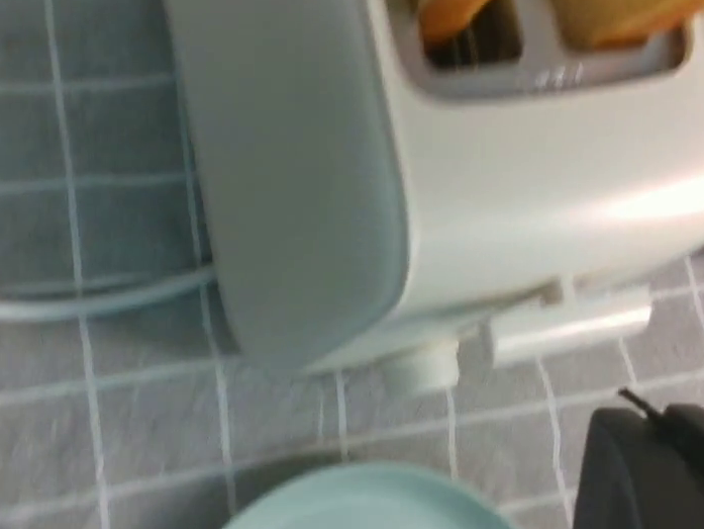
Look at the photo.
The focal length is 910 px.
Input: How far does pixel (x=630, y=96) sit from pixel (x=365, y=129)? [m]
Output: 0.072 m
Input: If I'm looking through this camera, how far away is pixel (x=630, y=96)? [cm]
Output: 23.7 cm
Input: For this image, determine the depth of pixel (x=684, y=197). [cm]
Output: 24.1 cm
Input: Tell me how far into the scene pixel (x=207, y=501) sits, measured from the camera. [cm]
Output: 33.1 cm
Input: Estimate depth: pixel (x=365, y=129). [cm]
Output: 21.5 cm
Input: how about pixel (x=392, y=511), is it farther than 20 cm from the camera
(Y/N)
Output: Y
